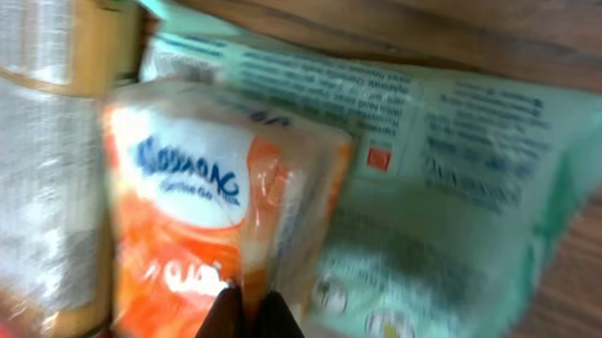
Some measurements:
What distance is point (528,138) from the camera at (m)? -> 0.085 metres
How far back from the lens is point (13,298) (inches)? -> 5.7 inches
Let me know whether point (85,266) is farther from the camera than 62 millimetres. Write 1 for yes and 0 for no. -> 1
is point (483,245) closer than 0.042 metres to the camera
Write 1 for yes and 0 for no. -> 0
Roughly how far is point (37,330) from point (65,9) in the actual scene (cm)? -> 11.8 centimetres
